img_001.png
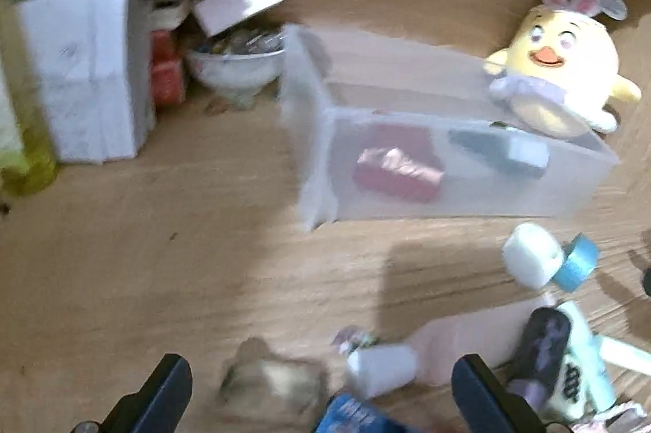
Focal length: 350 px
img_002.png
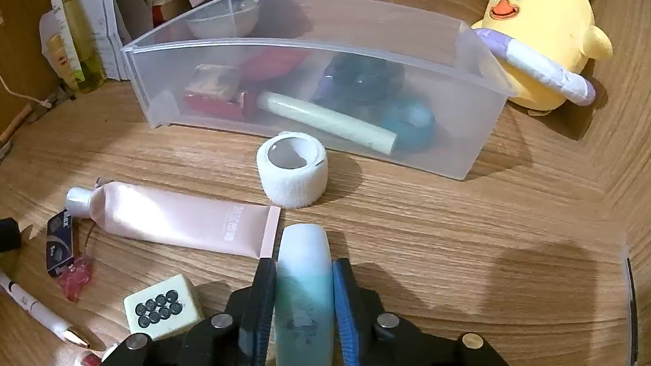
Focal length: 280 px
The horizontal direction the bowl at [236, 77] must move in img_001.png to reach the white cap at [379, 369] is right.
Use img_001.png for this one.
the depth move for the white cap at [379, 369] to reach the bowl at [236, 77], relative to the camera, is farther
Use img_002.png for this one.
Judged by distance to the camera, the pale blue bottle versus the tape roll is closer.
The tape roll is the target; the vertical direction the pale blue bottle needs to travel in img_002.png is up.
